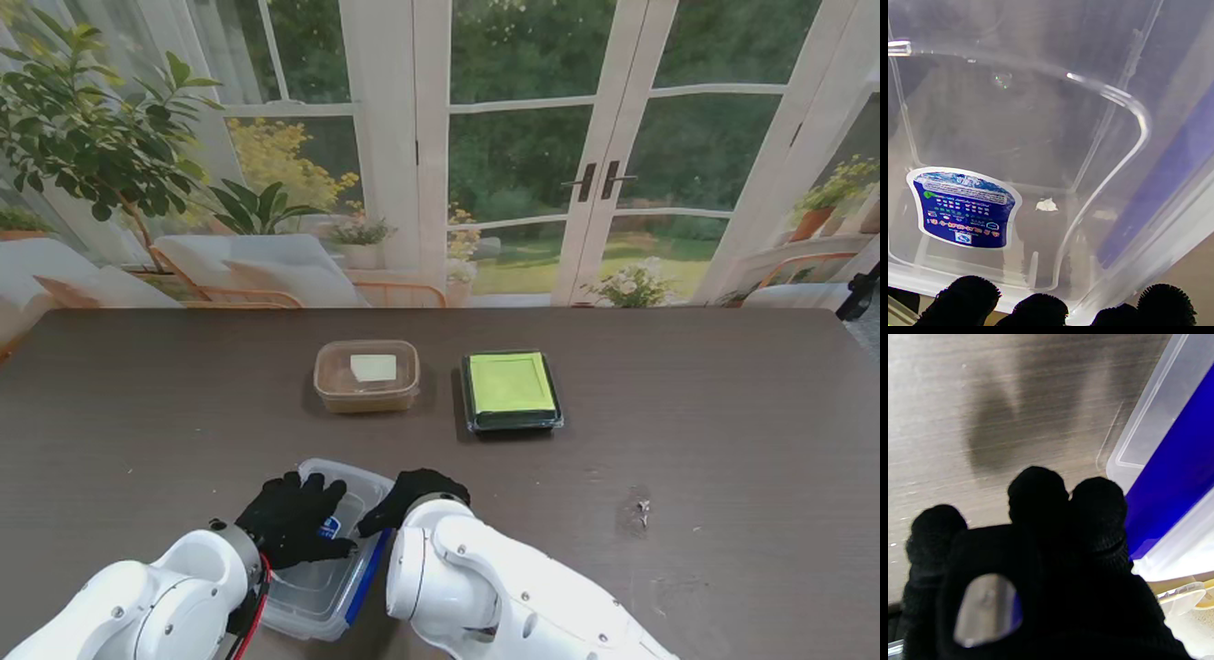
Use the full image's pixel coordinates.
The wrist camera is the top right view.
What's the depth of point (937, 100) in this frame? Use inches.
That's 5.1 inches.
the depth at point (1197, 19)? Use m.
0.113 meters, roughly.
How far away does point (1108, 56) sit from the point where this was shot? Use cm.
12.2 centimeters from the camera.
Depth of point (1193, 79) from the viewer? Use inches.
5.0 inches, roughly.
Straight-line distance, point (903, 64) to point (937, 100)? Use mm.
They're about 18 millimeters apart.
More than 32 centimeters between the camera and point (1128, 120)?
no
